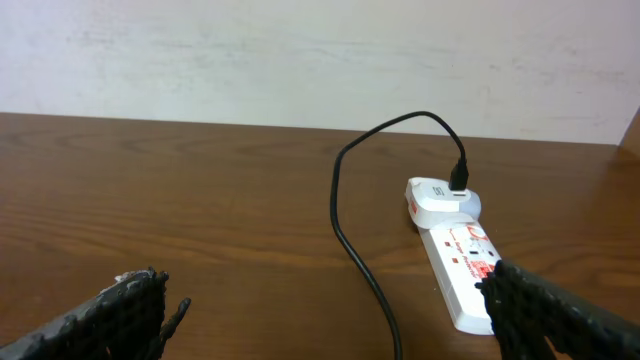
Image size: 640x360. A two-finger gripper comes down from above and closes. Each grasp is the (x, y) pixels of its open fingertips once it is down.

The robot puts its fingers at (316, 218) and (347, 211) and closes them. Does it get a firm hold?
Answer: Yes

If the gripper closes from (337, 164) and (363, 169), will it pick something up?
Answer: No

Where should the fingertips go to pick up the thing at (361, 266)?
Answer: [[319, 214], [345, 213]]

